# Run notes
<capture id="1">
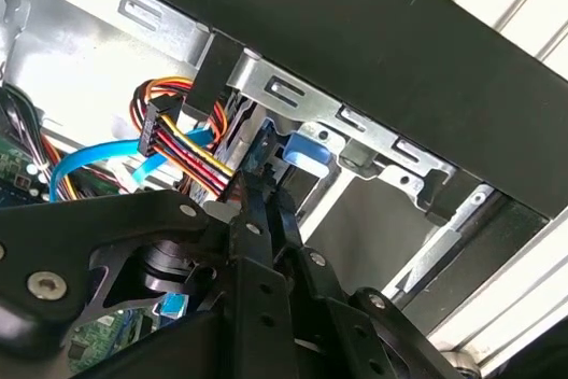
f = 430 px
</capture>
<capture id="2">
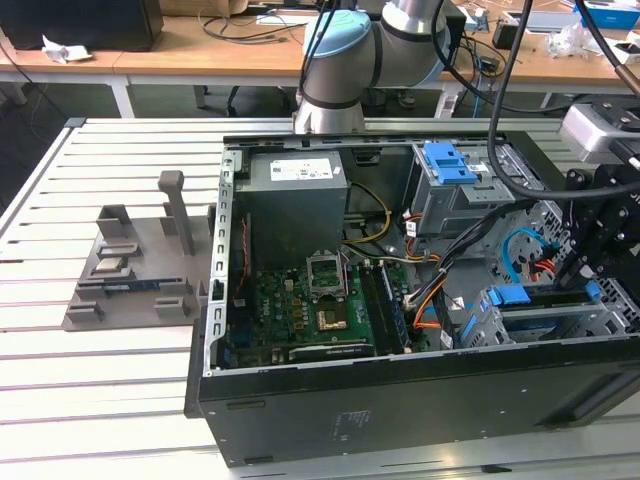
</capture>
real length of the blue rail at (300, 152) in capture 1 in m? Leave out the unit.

0.016

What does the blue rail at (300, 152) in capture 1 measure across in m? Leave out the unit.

0.010

